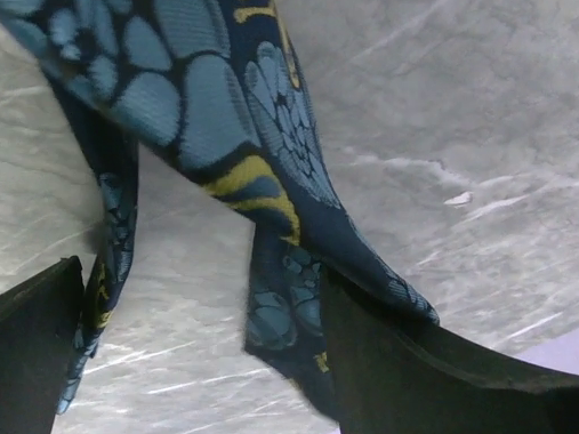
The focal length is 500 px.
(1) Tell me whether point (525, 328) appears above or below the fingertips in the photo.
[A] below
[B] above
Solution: [A]
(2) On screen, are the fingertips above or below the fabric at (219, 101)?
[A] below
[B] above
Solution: [A]
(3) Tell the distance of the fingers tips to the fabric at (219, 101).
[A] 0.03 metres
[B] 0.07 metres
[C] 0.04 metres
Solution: [B]
